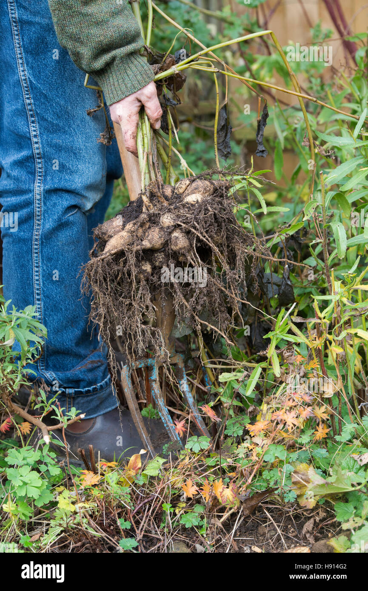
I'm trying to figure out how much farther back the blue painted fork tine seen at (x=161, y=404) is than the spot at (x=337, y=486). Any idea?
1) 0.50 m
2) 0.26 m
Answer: 2
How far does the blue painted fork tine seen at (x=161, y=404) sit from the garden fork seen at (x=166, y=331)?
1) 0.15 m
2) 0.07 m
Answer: 1
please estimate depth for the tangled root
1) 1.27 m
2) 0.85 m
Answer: 1
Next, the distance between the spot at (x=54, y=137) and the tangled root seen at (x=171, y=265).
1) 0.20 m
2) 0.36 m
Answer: 2
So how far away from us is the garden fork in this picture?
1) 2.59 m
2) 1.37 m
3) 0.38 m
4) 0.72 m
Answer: 2
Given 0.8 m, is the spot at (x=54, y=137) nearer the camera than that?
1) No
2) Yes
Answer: 1
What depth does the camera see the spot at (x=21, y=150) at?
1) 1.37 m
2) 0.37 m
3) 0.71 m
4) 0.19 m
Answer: 1
